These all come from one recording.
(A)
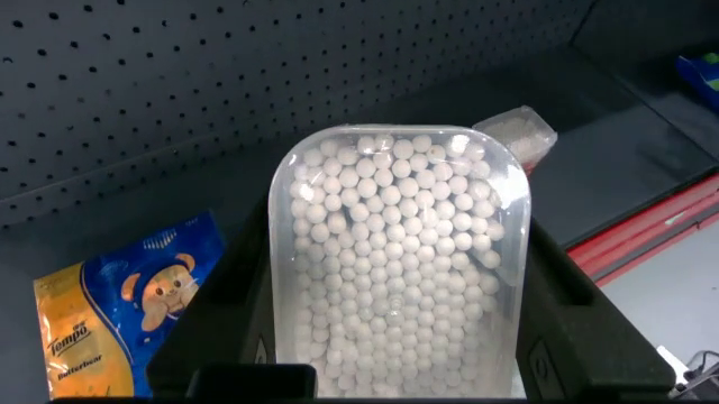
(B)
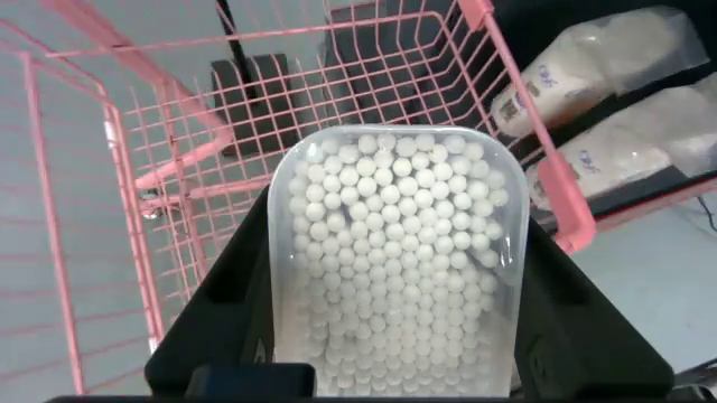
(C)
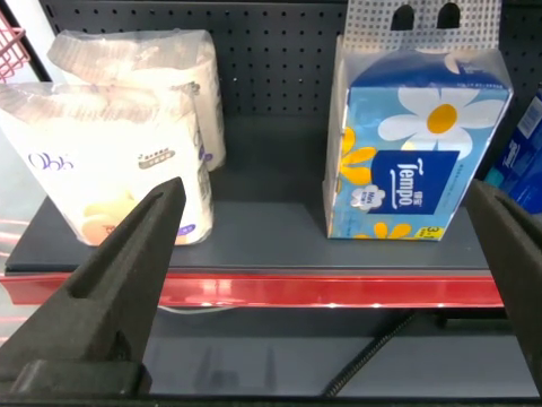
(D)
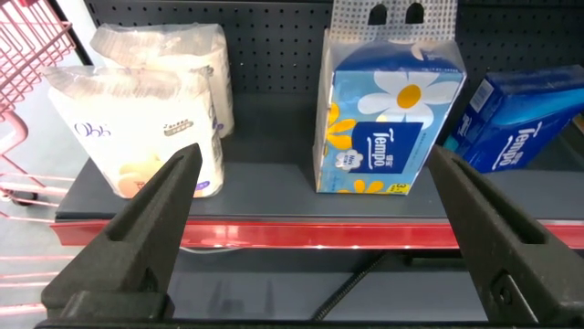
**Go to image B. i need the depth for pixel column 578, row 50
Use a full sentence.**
The z-distance from the camera to pixel column 578, row 50 is 39.9cm.

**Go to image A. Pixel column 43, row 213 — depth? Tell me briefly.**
Measured from the camera, pixel column 43, row 213 is 42.4cm away.

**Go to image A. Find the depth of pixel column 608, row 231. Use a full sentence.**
The estimated depth of pixel column 608, row 231 from the camera is 42.3cm.

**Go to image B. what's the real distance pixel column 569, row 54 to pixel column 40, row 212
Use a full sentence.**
A string stretched from pixel column 569, row 54 to pixel column 40, row 212 would measure 121.7cm.

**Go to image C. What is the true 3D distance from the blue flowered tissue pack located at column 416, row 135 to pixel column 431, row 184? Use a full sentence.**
A string stretched from the blue flowered tissue pack located at column 416, row 135 to pixel column 431, row 184 would measure 6.6cm.

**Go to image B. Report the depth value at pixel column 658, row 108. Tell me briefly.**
The camera is separated from pixel column 658, row 108 by 38.9cm.

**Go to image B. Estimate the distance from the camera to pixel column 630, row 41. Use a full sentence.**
The distance from the camera to pixel column 630, row 41 is 40.1cm.

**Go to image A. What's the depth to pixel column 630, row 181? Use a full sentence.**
The distance from the camera to pixel column 630, row 181 is 46.1cm.

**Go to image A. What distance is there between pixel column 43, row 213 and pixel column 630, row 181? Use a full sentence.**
A string stretched from pixel column 43, row 213 to pixel column 630, row 181 would measure 71.9cm.

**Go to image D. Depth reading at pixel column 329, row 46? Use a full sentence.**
The range from the camera to pixel column 329, row 46 is 30.9cm.

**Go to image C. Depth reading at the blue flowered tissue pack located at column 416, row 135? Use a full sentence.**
Relative to the camera, the blue flowered tissue pack located at column 416, row 135 sits at a depth of 30.8cm.

